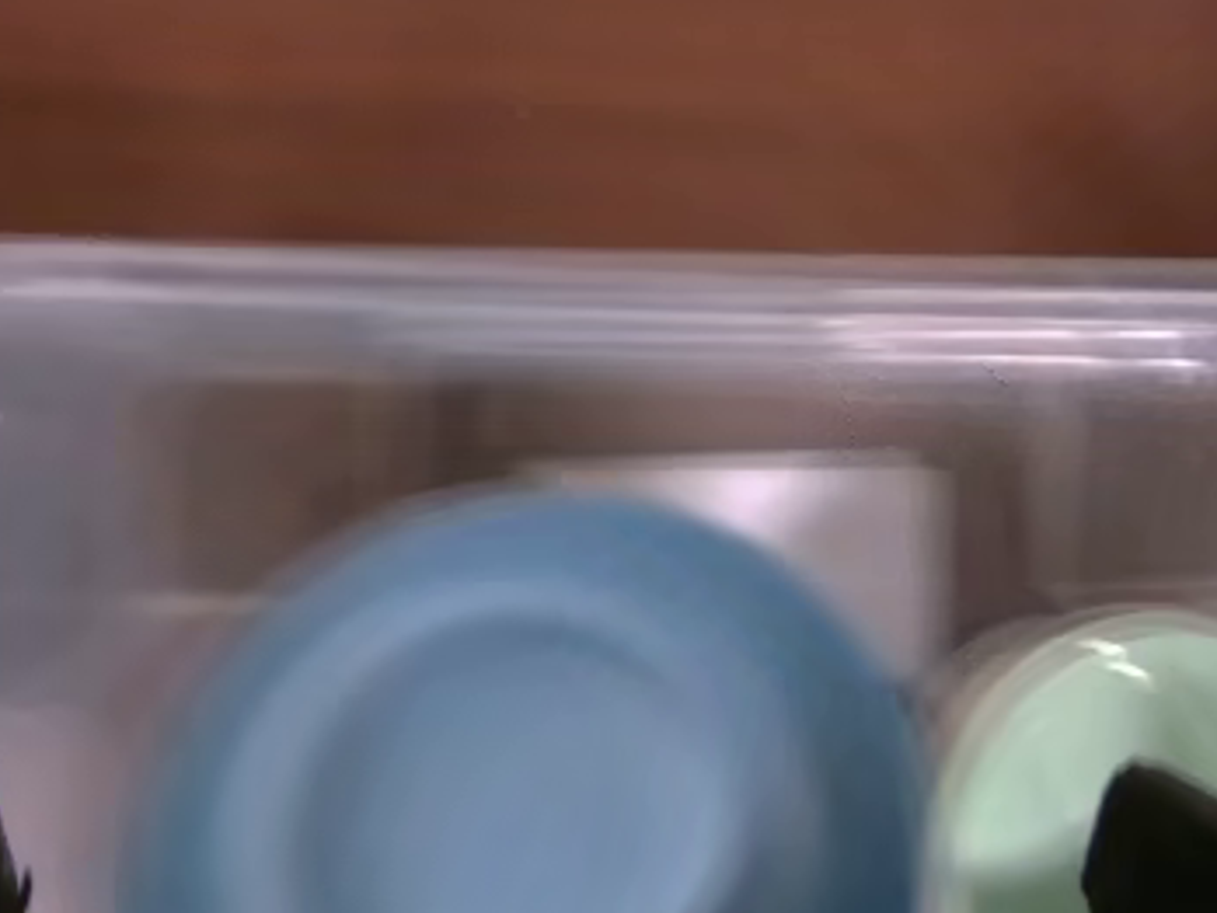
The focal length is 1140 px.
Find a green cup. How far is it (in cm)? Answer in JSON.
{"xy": [1131, 688], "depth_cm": 34.2}
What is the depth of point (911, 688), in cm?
35.8
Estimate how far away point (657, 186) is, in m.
0.348
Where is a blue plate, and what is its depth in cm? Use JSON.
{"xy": [528, 824], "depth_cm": 32.2}
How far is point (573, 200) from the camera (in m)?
0.345
